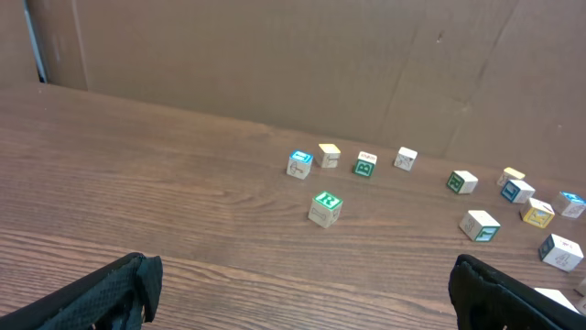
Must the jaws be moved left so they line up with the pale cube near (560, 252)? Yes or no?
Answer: No
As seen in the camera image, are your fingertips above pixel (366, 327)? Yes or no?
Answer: Yes
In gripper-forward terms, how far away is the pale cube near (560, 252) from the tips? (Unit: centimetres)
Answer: About 21.6 cm
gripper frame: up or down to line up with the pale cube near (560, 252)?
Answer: Down
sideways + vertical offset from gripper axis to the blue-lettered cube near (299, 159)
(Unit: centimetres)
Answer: 0.9 cm right, then 11.6 cm down
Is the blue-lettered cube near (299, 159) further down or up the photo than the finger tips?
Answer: Up
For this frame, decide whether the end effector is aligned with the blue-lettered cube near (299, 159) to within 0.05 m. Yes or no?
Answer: No
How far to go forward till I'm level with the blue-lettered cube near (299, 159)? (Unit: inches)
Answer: About 13.3 in
